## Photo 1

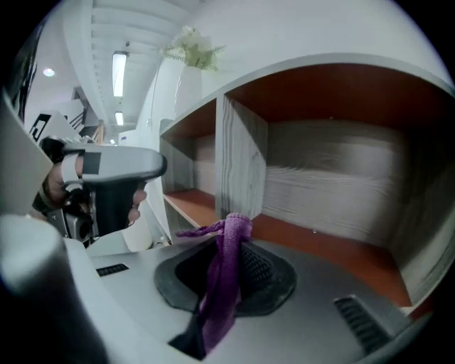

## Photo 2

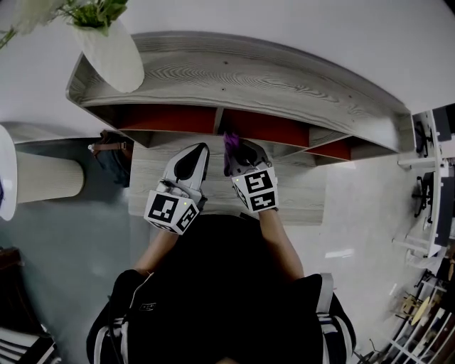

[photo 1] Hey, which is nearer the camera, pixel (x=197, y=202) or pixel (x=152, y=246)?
pixel (x=197, y=202)
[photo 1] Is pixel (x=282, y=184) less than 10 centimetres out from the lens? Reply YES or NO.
NO
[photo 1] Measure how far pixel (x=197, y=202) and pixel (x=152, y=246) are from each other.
114.9 centimetres
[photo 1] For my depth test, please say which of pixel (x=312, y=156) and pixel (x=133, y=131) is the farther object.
pixel (x=133, y=131)
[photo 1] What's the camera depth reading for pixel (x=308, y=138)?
16.1 centimetres
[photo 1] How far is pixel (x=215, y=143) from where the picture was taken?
32.1 centimetres
